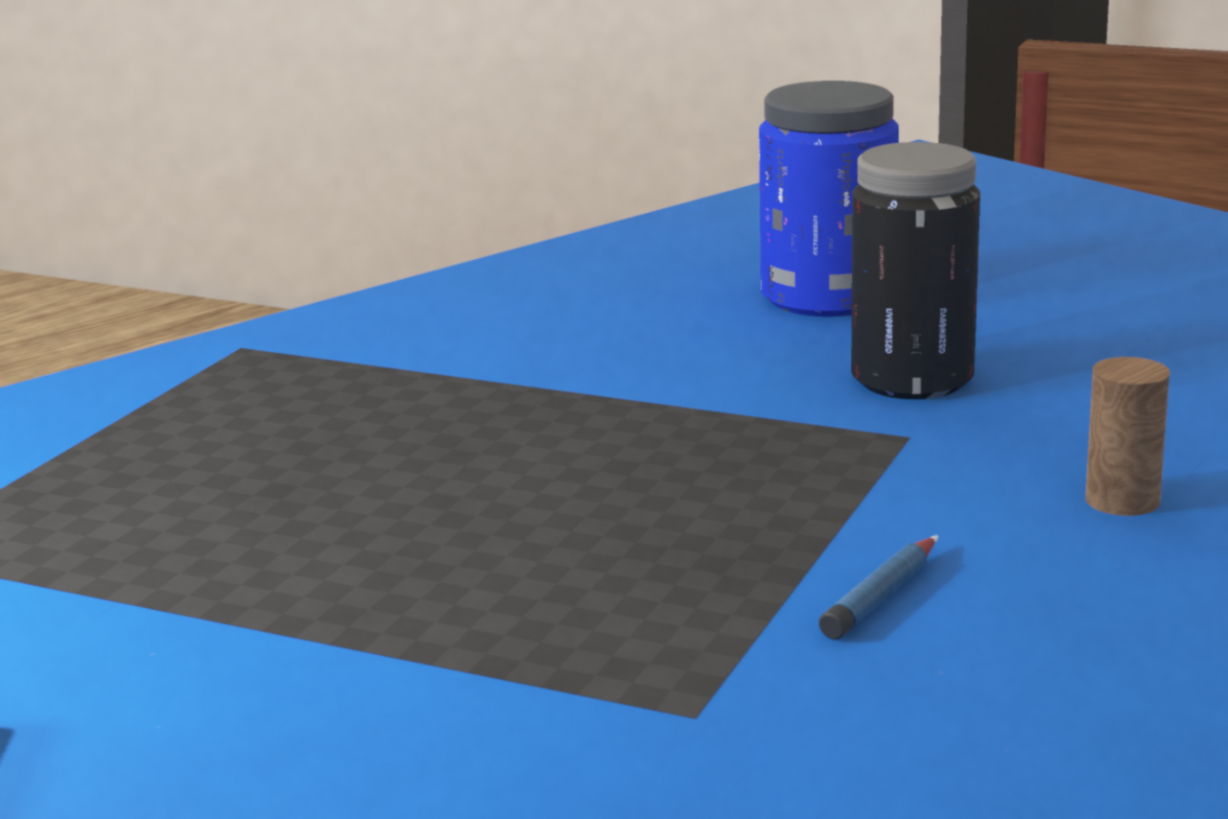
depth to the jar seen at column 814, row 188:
45.7 inches.
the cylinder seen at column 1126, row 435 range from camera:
35.8 inches.
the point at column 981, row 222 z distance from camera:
53.6 inches.
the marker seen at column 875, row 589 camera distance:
33.2 inches.
